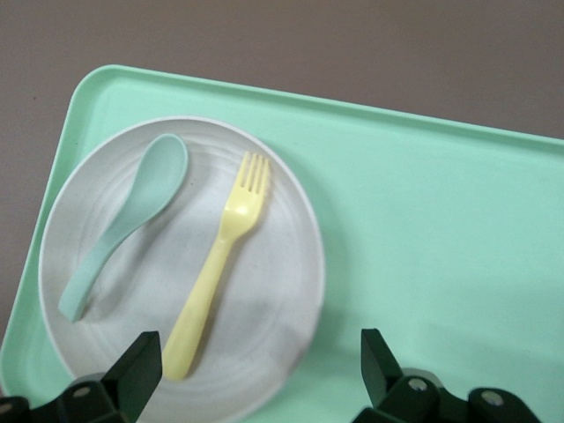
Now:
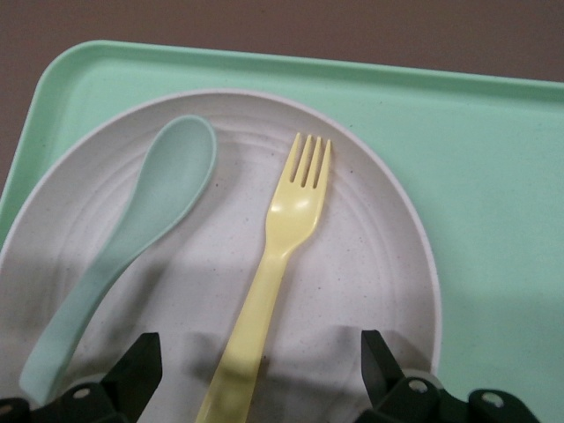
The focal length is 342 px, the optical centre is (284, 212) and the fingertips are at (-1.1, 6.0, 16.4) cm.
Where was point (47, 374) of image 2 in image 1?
[74, 303]
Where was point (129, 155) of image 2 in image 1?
[131, 158]
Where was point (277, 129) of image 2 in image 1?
[234, 146]
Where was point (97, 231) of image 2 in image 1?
[109, 210]
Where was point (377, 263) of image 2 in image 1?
[296, 253]
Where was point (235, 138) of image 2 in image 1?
[206, 150]
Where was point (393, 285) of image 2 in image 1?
[305, 269]
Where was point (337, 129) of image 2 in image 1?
[270, 155]
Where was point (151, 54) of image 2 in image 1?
[151, 77]
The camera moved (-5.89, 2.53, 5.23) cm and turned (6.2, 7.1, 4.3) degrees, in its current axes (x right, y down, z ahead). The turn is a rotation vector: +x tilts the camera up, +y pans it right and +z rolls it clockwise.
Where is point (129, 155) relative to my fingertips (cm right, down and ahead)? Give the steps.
Match in image 1: (131, 158)
Lens distortion: small
Without the rotation = (131, 158) rotated by (-6.2, -7.1, -4.3) degrees = (76, 207)
Shift in x = 76 − 129 = -53 px
Pixels from centre = 76 − 284 = -208 px
Depth = (focal length × move right − pixels from centre × move ahead) ÷ shift = (342 × (-5.89) − (-208) × 5.23) ÷ (-53) = (-2014.38 − (-1087.84)) ÷ (-53) = -926.54 ÷ (-53) = 17.5 cm
Right of the camera = (x − centre x) × depth ÷ focal length = (129 − 284) × 17.5 ÷ 342 = -7.9 cm
Down from the camera = (y − centre y) × depth ÷ focal length = (155 − 212) × 17.5 ÷ 342 = -2.9 cm
From the fingertips = (right, down, depth) − fingertips = (-7.9, -2.9, 17.5) − (-1.1, 6.0, 16.4) = (-6.8, -8.9, 1.1) cm
Between the fingers? no
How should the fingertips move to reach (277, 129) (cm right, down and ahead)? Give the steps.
Match in image 1: (234, 146)
Lens distortion: small
Without the rotation = (234, 146) rotated by (-6.2, -7.1, -4.3) degrees = (187, 188)
Shift in x = 187 − 277 = -90 px
Pixels from centre = 187 − 284 = -97 px
Depth = (focal length × move right − pixels from centre × move ahead) ÷ shift = (342 × (-5.89) − (-97) × 5.23) ÷ (-90) = (-2014.38 − (-507.31)) ÷ (-90) = -1507.07 ÷ (-90) = 16.7 cm
Right of the camera = (x − centre x) × depth ÷ focal length = (277 − 284) × 16.7 ÷ 342 = -0.3 cm
Down from the camera = (y − centre y) × depth ÷ focal length = (129 − 212) × 16.7 ÷ 342 = -4.1 cm
From the fingertips = (right, down, depth) − fingertips = (-0.3, -4.1, 16.7) − (-1.1, 6.0, 16.4) = (0.8, -10.1, 0.3) cm
Between the fingers? no
